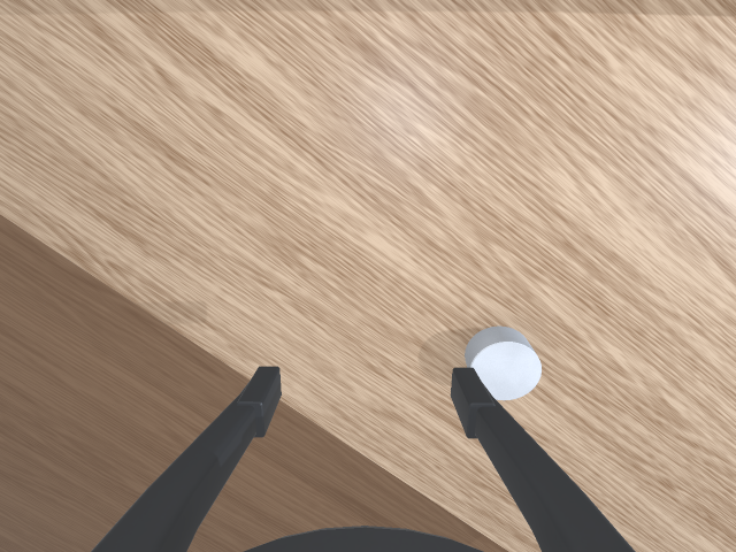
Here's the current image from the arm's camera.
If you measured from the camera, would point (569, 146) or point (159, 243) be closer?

Point (569, 146).

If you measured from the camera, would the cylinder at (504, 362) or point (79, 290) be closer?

The cylinder at (504, 362).

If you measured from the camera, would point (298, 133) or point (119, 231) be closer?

Point (298, 133).

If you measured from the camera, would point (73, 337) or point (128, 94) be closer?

Point (128, 94).

